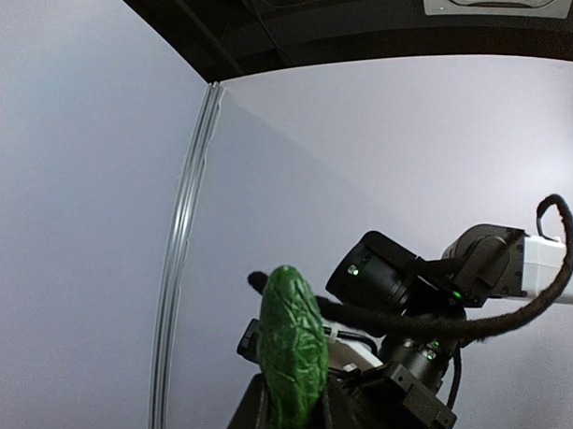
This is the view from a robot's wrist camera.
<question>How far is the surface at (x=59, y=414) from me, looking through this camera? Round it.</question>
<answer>Approximately 38 centimeters.</answer>
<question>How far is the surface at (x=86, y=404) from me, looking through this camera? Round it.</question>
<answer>Approximately 44 centimeters.</answer>
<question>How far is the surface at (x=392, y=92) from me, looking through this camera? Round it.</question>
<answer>Approximately 62 centimeters.</answer>
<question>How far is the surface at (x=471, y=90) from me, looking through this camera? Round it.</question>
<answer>Approximately 55 centimeters.</answer>
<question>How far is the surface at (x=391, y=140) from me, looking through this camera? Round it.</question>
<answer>Approximately 59 centimeters.</answer>
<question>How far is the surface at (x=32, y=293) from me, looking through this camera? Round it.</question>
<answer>Approximately 39 centimeters.</answer>
